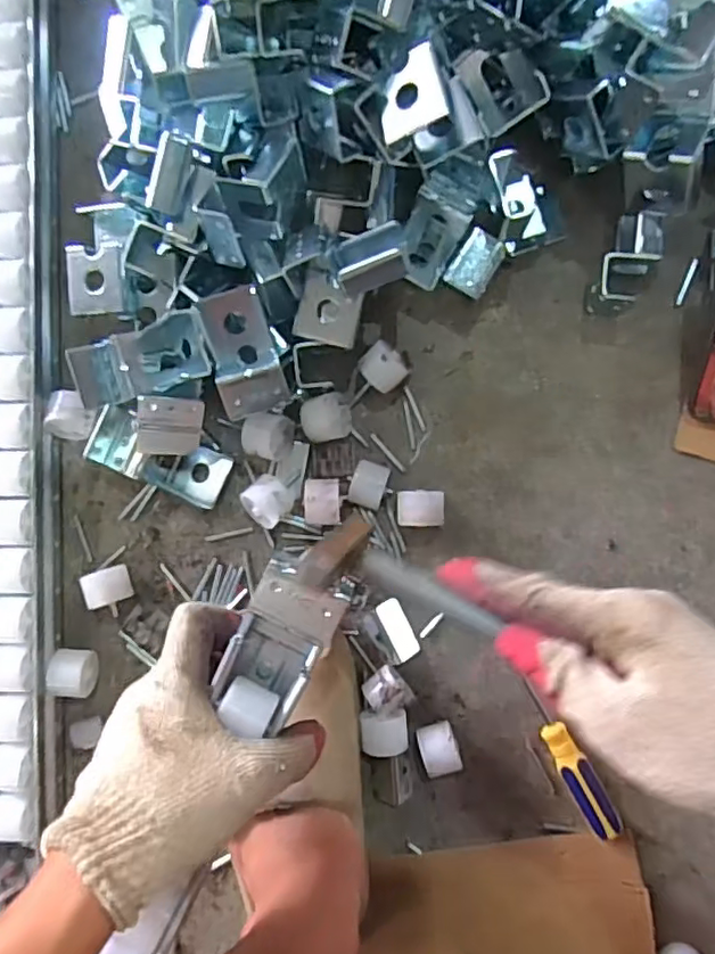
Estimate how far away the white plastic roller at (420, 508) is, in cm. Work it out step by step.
Edge pixels: (396, 508), (444, 508)
Real span: about 3.6 cm
Span in pixels = 444 - 396 = 48 px
Focal length: about 660 px
Depth = focal length * real span / span in pixels = 660 * 3.6 / 48 = 49.5 cm
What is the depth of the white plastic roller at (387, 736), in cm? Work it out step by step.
Edge pixels: (384, 711), (384, 759)
Real span: about 3.6 cm
Span in pixels = 759 - 711 = 48 px
Depth = focal length * real span / span in pixels = 660 * 3.6 / 48 = 49.5 cm
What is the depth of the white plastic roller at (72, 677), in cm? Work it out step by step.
Edge pixels: (45, 674), (99, 674)
Real span: about 4.1 cm
Span in pixels = 99 - 45 = 54 px
Depth = focal length * real span / span in pixels = 660 * 4.1 / 54 = 50.1 cm
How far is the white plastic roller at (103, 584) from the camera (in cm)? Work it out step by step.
Edge pixels: (82, 594), (131, 579)
Real span: about 3.9 cm
Span in pixels = sqrt((131 - 82)^2 + (594 - 579)^2) = 51 px
Depth = focal length * real span / span in pixels = 660 * 3.9 / 51 = 50.5 cm
